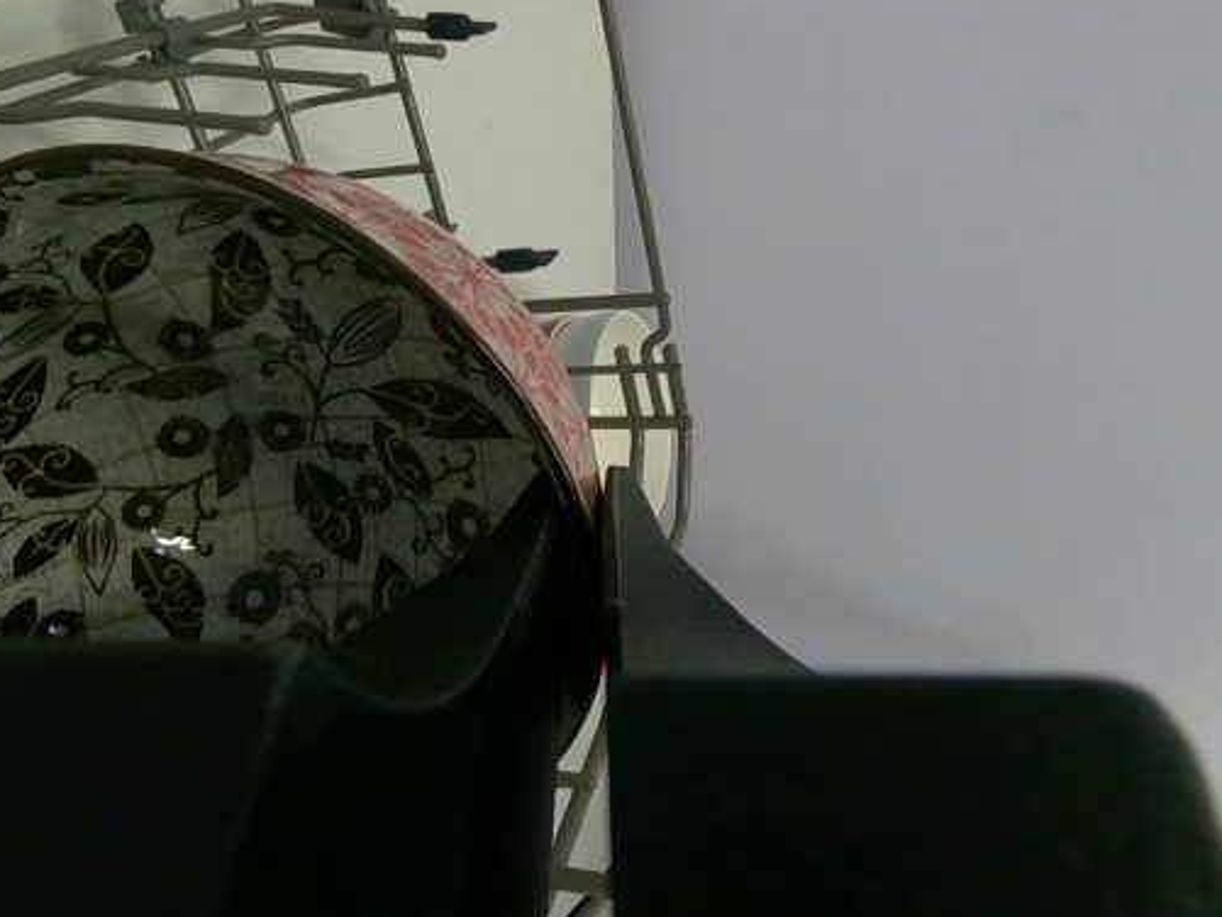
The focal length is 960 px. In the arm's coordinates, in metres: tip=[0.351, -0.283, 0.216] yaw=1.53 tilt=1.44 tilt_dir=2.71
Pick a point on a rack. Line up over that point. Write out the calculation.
Rack: at (176, 52)
Spot straight below the gripper: (127, 502)
Error right in the picture ≈ 0.052 m
Error up in the picture ≈ 0.146 m
Picture right, in the arm's axes = (cos(yaw), sin(yaw)) = (cos(1.53), sin(1.53)) = (0.041, 0.999)
Picture up, in the arm's axes = (-sin(yaw), cos(yaw)) = (-0.999, 0.041)
Move = error right × picture right + error up × picture up = 0.052 × (0.041, 0.999) + 0.146 × (-0.999, 0.041) = (-0.144, 0.058) m
Target = tip + move = (0.351, -0.283) + (-0.144, 0.058) = (0.207, -0.225) m
Distance to move = √((-0.144)² + 0.058²) = 0.155 m
Lined up to begin with (within 0.02 m)? 0.155 ≥ 0.02, so no
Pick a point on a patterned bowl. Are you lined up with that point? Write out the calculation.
Patterned bowl: at (198, 398)
Spot straight below the gripper: (127, 502)
Error right in the picture ≈ 0.001 m
Error up in the picture ≈ 0.019 m
Picture right, in the arm's axes = (cos(yaw), sin(yaw)) = (cos(1.53), sin(1.53)) = (0.041, 0.999)
Picture up, in the arm's axes = (-sin(yaw), cos(yaw)) = (-0.999, 0.041)
Move = error right × picture right + error up × picture up = 0.001 × (0.041, 0.999) + 0.019 × (-0.999, 0.041) = (-0.019, 0.002) m
Target = tip + move = (0.351, -0.283) + (-0.019, 0.002) = (0.332, -0.281) m
Distance to move = √((-0.019)² + 0.002²) = 0.019 m
Lined up (within 0.02 m)? 0.019 < 0.02, so yes
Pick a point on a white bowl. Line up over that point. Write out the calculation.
White bowl: at (589, 340)
Spot straight below the gripper: (127, 502)
Error right in the picture ≈ 0.276 m
Error up in the picture ≈ 0.118 m
Picture right, in the arm's axes = (cos(yaw), sin(yaw)) = (cos(1.53), sin(1.53)) = (0.041, 0.999)
Picture up, in the arm's axes = (-sin(yaw), cos(yaw)) = (-0.999, 0.041)
Move = error right × picture right + error up × picture up = 0.276 × (0.041, 0.999) + 0.118 × (-0.999, 0.041) = (-0.107, 0.281) m
Target = tip + move = (0.351, -0.283) + (-0.107, 0.281) = (0.244, -0.002) m
Distance to move = √((-0.107)² + 0.281²) = 0.301 m
Lined up to begin with (within 0.02 m)? 0.301 ≥ 0.02, so no
